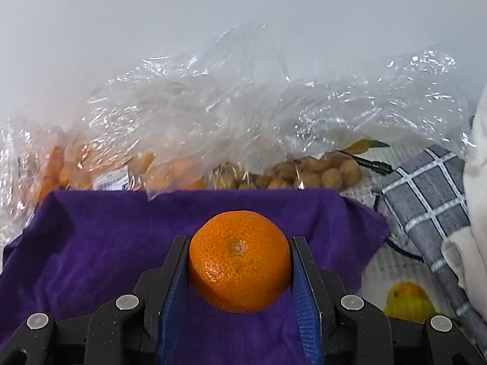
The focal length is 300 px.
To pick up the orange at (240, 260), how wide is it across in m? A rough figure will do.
0.04 m.
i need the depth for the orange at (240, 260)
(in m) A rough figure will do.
0.10 m.
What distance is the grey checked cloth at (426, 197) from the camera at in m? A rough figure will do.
0.23 m.
